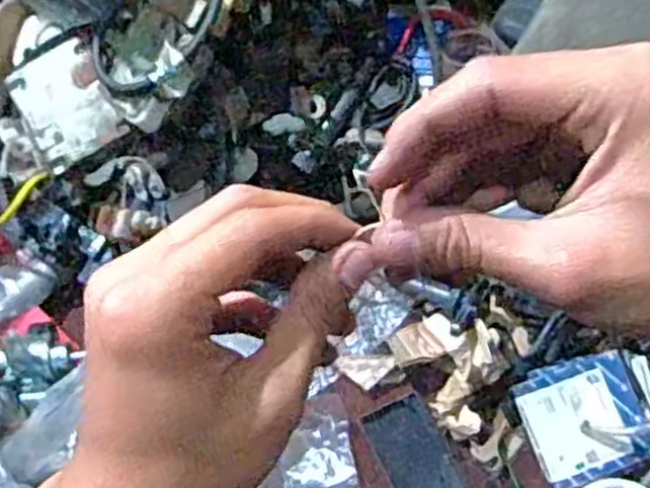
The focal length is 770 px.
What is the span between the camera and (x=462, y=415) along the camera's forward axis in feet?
2.493

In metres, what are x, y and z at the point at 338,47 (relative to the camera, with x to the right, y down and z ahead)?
(0.014, -0.210, 0.846)

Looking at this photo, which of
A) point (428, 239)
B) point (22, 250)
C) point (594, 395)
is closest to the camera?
point (428, 239)

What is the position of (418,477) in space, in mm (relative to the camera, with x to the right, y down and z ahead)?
(92, 230, 741)

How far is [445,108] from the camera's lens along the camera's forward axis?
0.225 m

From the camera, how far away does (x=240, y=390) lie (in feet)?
0.731

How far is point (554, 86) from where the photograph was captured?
0.218 m

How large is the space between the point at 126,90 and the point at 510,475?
0.517 meters

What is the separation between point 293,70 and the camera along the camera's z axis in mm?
827

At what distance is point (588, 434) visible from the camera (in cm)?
71.8

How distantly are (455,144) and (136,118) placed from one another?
0.542 metres

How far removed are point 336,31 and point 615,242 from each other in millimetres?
667

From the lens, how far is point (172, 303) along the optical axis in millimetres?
212

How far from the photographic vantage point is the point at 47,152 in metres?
0.768

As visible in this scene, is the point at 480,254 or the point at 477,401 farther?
the point at 477,401

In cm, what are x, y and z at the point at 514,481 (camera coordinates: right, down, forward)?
(18.5, 23.2, 73.6)

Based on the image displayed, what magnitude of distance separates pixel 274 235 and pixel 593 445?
584mm

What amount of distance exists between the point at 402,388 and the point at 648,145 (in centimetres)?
58.3

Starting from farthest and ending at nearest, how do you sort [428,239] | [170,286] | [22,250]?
[22,250] → [428,239] → [170,286]

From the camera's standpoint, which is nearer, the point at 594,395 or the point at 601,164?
the point at 601,164

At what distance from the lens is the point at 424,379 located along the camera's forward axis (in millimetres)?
773

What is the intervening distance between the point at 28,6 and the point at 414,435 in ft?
1.938
